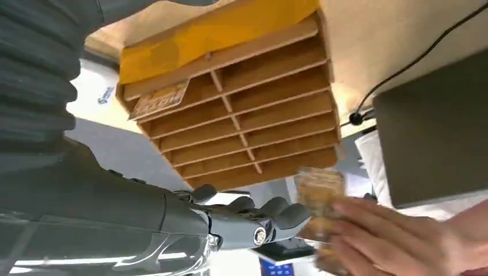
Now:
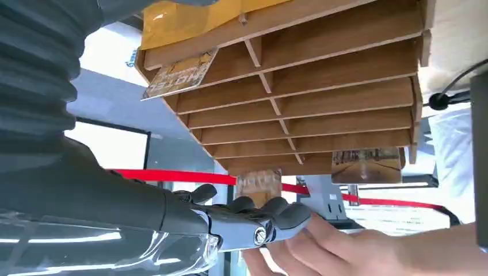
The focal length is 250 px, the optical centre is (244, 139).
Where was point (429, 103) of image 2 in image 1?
[350, 121]
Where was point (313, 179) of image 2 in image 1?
hidden
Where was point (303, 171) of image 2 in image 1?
[262, 179]
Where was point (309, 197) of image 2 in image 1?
hidden
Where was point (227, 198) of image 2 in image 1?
hidden
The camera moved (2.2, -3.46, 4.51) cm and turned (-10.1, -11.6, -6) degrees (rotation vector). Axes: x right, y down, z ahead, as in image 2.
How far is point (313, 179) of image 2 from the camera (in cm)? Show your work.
In image 1: hidden, so can't triangulate
Depth ≈ 144.1 cm
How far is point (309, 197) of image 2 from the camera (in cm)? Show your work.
In image 1: hidden, so can't triangulate
Depth ≈ 147.6 cm
